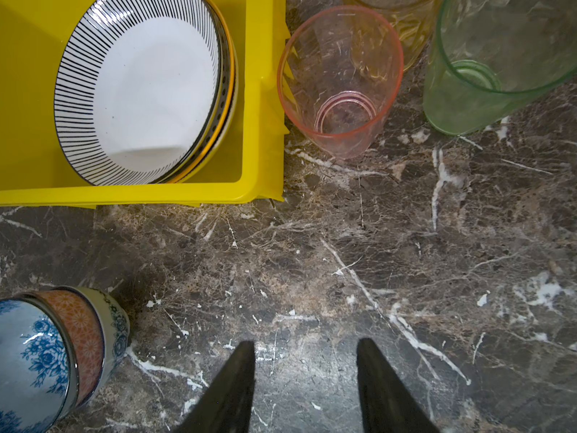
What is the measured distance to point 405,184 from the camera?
0.22 meters

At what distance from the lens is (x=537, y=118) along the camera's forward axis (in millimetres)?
192

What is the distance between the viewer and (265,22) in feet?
0.55

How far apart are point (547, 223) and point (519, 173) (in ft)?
0.15

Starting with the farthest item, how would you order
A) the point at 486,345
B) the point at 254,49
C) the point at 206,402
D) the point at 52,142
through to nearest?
the point at 52,142 > the point at 486,345 > the point at 254,49 > the point at 206,402

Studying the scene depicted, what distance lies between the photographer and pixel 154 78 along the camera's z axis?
28.7 cm

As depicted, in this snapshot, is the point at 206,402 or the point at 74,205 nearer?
the point at 206,402

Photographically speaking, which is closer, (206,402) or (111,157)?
(206,402)

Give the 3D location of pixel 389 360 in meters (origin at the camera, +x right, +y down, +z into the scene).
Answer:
(0.095, 0.125, 0.220)

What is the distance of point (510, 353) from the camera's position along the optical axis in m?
0.19

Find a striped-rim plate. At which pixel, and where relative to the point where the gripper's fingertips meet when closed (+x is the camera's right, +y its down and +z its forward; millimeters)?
[140, 89], offset (-175, -186, 196)

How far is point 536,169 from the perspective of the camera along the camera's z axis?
0.626 ft

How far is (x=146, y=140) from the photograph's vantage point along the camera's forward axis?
280 millimetres

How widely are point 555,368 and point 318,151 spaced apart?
0.874ft

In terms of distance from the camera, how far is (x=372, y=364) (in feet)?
0.25

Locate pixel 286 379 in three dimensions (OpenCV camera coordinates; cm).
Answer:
(-0.1, 15.5, 24.9)

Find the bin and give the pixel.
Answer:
(5, 94)

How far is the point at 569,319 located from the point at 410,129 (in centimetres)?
19.6

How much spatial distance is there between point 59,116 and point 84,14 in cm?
10.3
